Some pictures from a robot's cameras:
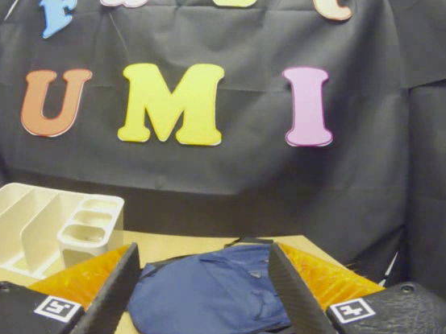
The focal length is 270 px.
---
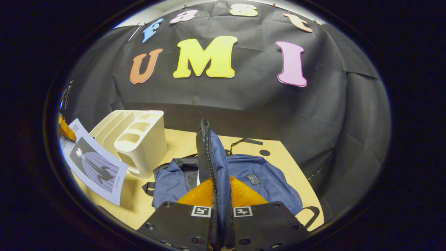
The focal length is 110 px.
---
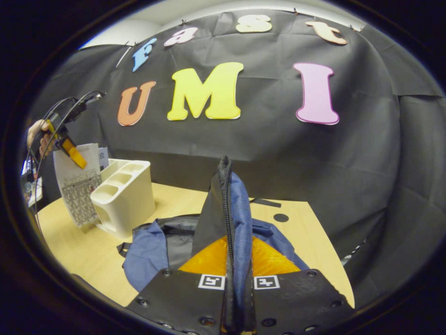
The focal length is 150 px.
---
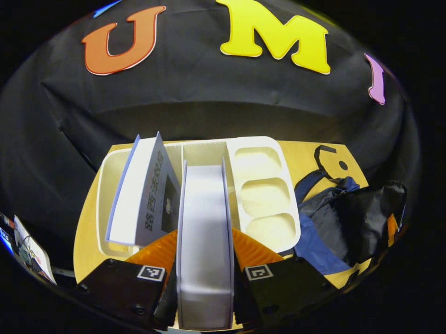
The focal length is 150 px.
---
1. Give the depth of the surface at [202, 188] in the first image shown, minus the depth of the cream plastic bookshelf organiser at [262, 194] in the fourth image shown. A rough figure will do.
595 mm.
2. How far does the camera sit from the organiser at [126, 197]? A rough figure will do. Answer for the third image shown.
339 mm.
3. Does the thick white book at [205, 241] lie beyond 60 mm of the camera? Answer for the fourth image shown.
Yes.
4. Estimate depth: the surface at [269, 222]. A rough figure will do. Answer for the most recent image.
215 mm.
